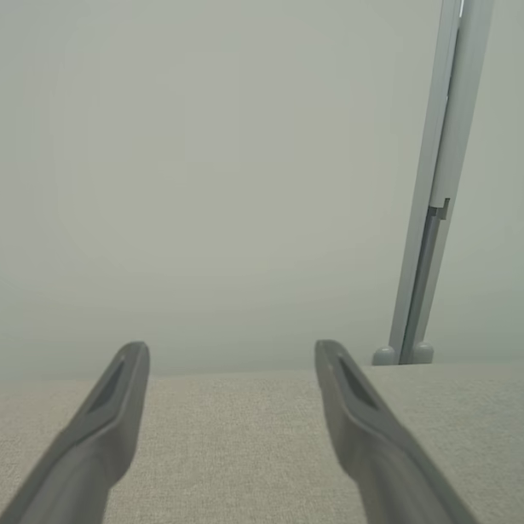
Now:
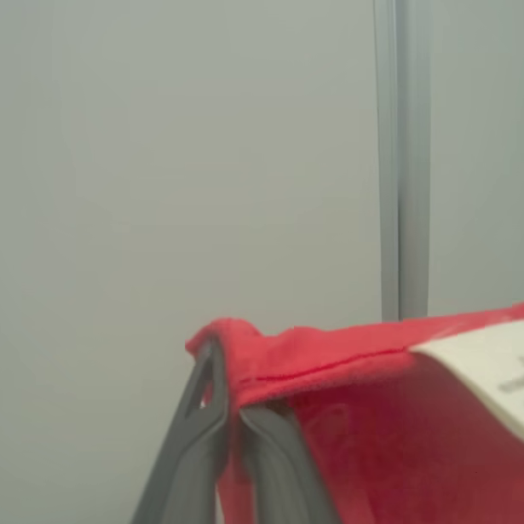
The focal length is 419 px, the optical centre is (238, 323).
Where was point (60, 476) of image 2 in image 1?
[154, 227]
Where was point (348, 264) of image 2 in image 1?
[416, 82]
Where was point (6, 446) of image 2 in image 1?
[119, 193]
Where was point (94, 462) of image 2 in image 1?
[180, 221]
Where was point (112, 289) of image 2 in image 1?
[210, 72]
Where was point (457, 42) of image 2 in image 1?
out of view
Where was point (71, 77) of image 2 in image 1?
out of view
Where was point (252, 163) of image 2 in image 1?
out of view
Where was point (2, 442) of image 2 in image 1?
[116, 189]
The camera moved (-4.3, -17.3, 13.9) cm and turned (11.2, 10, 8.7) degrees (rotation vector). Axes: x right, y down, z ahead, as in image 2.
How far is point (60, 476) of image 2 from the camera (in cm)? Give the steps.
In image 1: (154, 227)
Lens distortion: small
With the camera's turn undone = (154, 227) rotated by (-11.2, -10, -8.7) degrees = (69, 327)
Parallax in y = 327 - 476 = -149 px
Pixels from centre = 327 - 323 = 4 px
Depth = (focal length * move down - pixels from centre * move ahead) / parallax = (419 * (-17.3) - 4 * 13.9) / (-149) = (-7248.7 - 55.6) / (-149) = -7304.3 / (-149) = 49.0 cm
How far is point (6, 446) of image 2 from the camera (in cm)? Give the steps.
In image 1: (119, 193)
Lens distortion: small
With the camera's turn undone = (119, 193) rotated by (-11.2, -10, -8.7) degrees = (28, 298)
Parallax in y = 298 - 446 = -148 px
Pixels from centre = 298 - 323 = -25 px
Depth = (focal length * move down - pixels from centre * move ahead) / parallax = (419 * (-17.3) - (-25) * 13.9) / (-148) = (-7248.7 - (-347.5)) / (-148) = -6901.2 / (-148) = 46.6 cm
